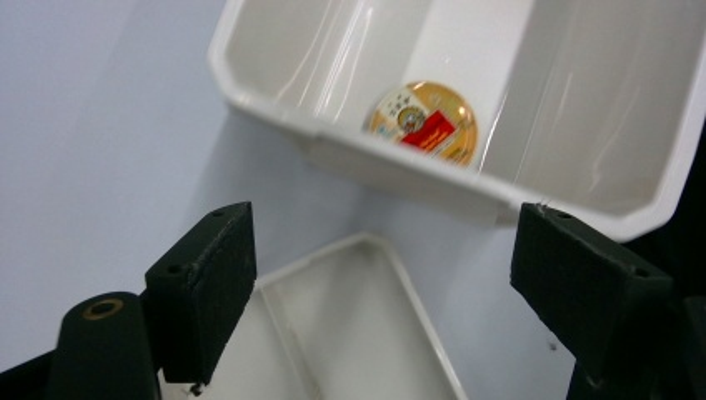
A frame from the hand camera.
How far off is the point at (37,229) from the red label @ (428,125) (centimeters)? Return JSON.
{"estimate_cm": 29.7}

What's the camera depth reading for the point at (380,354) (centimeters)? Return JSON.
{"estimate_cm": 24.5}

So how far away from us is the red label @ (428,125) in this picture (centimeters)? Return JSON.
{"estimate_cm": 25.4}

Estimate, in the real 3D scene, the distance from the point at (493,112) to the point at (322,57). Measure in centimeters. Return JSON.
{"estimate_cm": 13.5}

